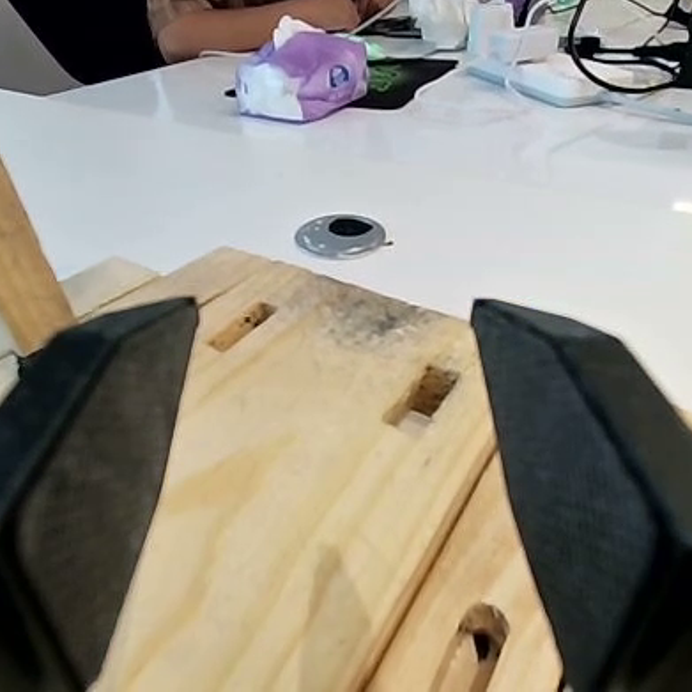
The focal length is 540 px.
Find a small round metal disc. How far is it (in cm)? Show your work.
Location: (337, 236)
Edges: (296, 237), (386, 237)
Size in pixels = 386 − 296 = 90 px
Physical size ≈ 5.8 cm
Depth = focal length × physical size / size in pixels = 540 × 5.8 / 90 = 34.8 cm
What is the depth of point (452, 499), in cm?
15.4
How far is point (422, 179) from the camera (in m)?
0.423
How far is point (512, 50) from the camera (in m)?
0.619
